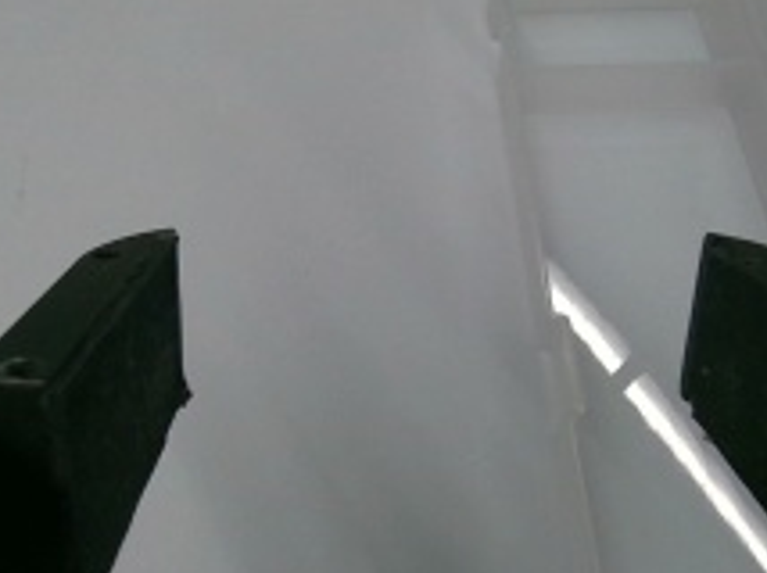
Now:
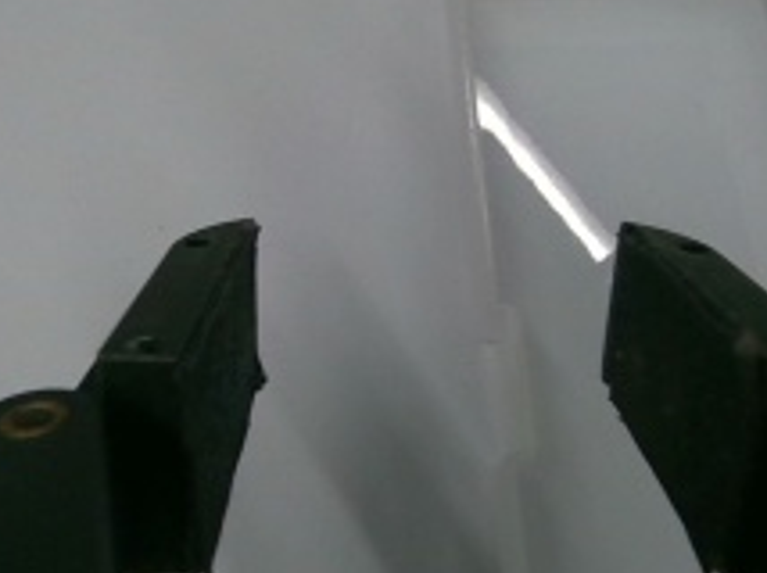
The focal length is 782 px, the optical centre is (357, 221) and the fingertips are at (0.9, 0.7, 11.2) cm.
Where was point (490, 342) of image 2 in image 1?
[547, 349]
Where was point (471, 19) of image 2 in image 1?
[522, 126]
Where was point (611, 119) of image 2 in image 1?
[624, 201]
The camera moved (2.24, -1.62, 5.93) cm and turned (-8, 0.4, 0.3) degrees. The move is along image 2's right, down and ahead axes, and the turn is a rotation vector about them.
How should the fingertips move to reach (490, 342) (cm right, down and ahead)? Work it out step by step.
Match in image 1: (547, 349)
Lens distortion: small
Corrected for the turn = (547, 349) rotated by (8, -0.4, -0.3) degrees = (539, 238)
Shift in y = 238 - 342 = -104 px
Pixels from centre = 238 - 221 = 17 px
Depth = (focal length * move down - pixels from centre * move ahead) / shift = (782 * (-1.62) - 17 * 5.93) / (-104) = (-1266.84 - 100.81) / (-104) = -1367.65 / (-104) = 13.2 cm
Right of the camera = (x - centre x) * depth / focal length = (490 - 357) * 13.2 / 782 = 2.2 cm
Down from the camera = (y - centre y) * depth / focal length = (342 - 221) * 13.2 / 782 = 2.0 cm
Offset = (right, down, depth) - fingertips = (2.2, 2.0, 13.2) - (0.9, 0.7, 11.2) = (1.3, 1.3, 2.0) cm
Between the fingers? no
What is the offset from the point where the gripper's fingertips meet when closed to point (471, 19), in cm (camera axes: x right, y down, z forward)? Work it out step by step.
Match in image 1: (522, 126)
Lens distortion: small
Corrected for the turn = (522, 126) rotated by (8, -0.4, -0.3) degrees = (520, 12)
Shift in x = 520 - 471 = 49 px
Pixels from centre = 520 - 357 = 163 px
Depth = (focal length * move right - pixels from centre * move ahead) / shift = (782 * 2.24 - 163 * 5.93) / 49 = (1751.68 - 966.59) / 49 = 785.09 / 49 = 16.0 cm
Right of the camera = (x - centre x) * depth / focal length = (471 - 357) * 16.0 / 782 = 2.3 cm
Down from the camera = (y - centre y) * depth / focal length = (19 - 221) * 16.0 / 782 = -4.1 cm
Offset = (right, down, depth) - fingertips = (2.3, -4.1, 16.0) - (0.9, 0.7, 11.2) = (1.4, -4.8, 4.8) cm
Between the fingers? no
